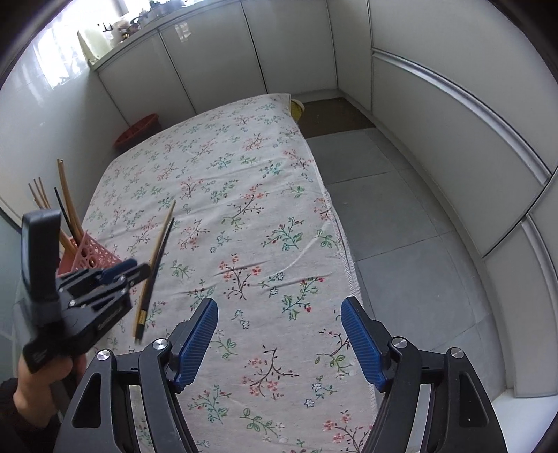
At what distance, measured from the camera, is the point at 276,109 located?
0.45m

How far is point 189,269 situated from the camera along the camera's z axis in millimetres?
263

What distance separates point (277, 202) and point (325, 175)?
0.51 metres

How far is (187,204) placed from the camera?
331 millimetres

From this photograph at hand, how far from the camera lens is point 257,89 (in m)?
0.90

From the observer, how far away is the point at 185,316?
0.23m

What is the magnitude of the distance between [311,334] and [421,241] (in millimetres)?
524

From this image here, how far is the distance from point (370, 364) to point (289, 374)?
13.3 cm

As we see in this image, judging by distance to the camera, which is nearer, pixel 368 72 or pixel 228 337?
pixel 228 337

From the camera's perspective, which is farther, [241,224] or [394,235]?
[394,235]

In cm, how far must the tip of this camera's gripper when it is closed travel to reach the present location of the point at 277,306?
9.2

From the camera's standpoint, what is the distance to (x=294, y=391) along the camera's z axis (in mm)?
168

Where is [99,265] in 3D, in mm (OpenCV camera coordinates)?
(-276, 31, 241)

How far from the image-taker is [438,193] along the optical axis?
55.2 centimetres

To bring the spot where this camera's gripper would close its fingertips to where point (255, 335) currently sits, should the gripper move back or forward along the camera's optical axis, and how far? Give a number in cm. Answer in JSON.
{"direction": "forward", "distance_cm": 7.6}

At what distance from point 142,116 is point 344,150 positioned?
1.07 metres

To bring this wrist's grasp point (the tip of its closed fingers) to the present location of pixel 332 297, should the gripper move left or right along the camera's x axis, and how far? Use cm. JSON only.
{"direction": "right", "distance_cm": 5.2}

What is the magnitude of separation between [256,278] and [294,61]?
1.12m

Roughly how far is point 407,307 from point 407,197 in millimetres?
368

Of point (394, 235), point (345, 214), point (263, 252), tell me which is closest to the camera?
point (263, 252)

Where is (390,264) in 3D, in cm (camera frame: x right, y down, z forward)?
(29.8, 5.3, 52.8)

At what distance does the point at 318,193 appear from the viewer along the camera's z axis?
28.7cm

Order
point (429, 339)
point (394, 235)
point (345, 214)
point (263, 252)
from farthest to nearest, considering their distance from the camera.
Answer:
point (345, 214), point (394, 235), point (429, 339), point (263, 252)

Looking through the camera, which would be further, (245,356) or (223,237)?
(223,237)

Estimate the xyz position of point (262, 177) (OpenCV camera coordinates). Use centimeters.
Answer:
(-2.8, -10.5, 32.0)

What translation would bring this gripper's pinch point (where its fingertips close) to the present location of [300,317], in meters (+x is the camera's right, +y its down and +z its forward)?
(0.019, 0.036, 0.076)

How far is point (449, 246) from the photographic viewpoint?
0.50 m
